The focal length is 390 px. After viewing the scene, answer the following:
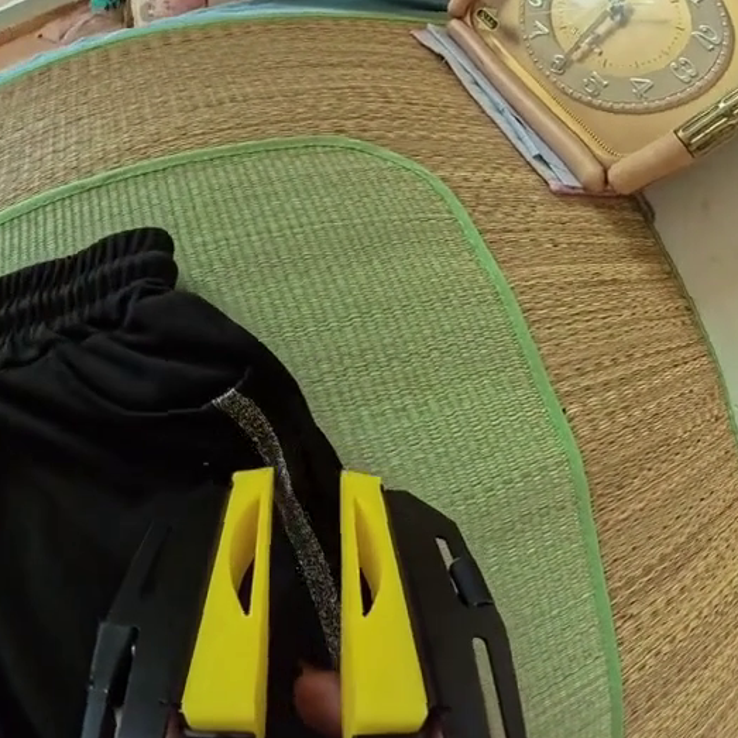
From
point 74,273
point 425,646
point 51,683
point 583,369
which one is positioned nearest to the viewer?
point 425,646

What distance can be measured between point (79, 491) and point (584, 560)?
0.249 metres

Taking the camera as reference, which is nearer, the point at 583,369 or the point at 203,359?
the point at 203,359

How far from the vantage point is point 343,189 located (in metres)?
0.226

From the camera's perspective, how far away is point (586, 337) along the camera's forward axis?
0.238 metres

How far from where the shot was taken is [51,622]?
3.89 inches

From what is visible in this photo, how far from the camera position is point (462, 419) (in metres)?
0.187

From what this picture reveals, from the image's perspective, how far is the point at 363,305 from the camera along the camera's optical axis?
19.7cm

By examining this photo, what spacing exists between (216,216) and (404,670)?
213mm

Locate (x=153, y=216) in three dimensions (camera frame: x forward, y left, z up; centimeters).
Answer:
(18.8, 10.8, 8.7)

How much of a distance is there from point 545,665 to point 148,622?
0.637 ft

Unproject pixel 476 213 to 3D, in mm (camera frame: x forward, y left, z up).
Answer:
(250, -69, 101)

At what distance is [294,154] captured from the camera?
230 millimetres

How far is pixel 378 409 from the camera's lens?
6.96 inches

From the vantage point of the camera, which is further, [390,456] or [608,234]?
[608,234]

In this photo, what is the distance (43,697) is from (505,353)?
276mm

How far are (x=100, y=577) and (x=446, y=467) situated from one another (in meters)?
0.157

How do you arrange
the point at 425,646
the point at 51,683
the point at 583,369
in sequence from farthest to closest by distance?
1. the point at 583,369
2. the point at 51,683
3. the point at 425,646

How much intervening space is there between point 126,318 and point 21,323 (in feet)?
0.194

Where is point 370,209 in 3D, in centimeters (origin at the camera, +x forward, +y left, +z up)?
(22.4, -0.3, 9.1)

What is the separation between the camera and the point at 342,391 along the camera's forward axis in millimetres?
175

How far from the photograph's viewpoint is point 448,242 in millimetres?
231

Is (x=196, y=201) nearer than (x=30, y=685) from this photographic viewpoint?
No
